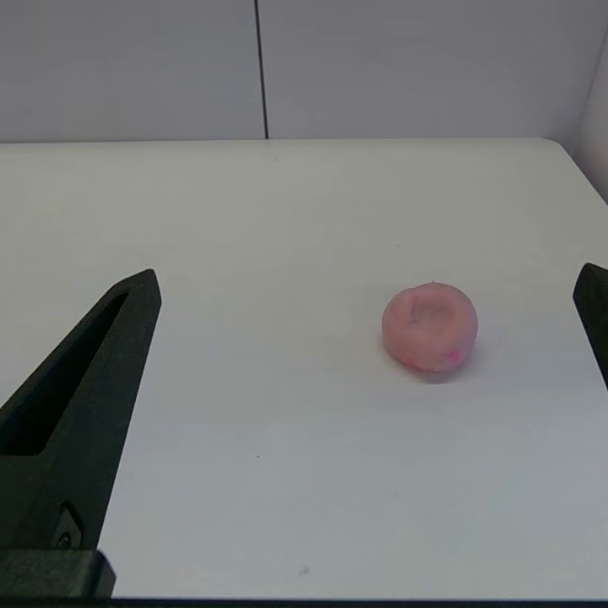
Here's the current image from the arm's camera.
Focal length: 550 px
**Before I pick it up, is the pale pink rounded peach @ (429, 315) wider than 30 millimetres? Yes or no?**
yes

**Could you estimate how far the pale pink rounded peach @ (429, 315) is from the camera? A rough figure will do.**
approximately 34 centimetres

